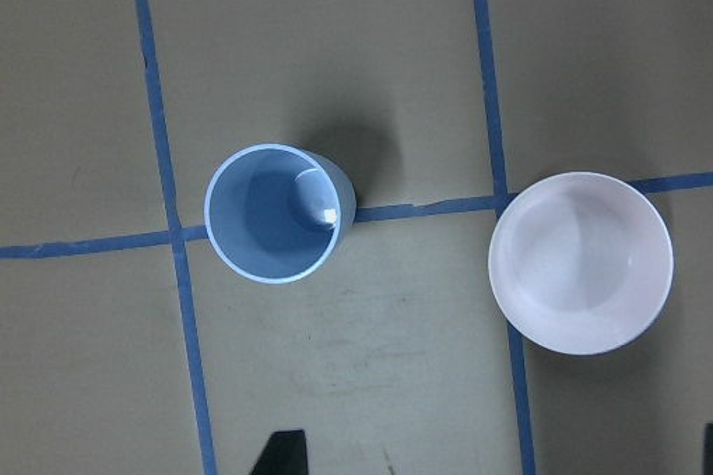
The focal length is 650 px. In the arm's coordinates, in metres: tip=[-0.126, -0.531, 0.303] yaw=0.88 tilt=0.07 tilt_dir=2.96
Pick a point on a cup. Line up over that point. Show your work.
Cup: at (281, 204)
Spot straight below the gripper: (488, 273)
Error right in the picture ≈ -0.147 m
Error up in the picture ≈ 0.048 m
Picture right, in the arm's axes = (cos(yaw), sin(yaw)) = (cos(0.88), sin(0.88)) = (0.637, 0.771)
Picture up, in the arm's axes = (-sin(yaw), cos(yaw)) = (-0.771, 0.637)
Move = error right · picture right + error up · picture up = -0.147 · (0.637, 0.771) + 0.048 · (-0.771, 0.637) = (-0.131, -0.083) m
New position = tip + move = (-0.126, -0.531) + (-0.131, -0.083) = (-0.257, -0.614) m
Length of the move = √((-0.131)² + (-0.083)²) = 0.155 m
Lined up to begin with (within 0.02 m)? 0.155 ≥ 0.02, so no
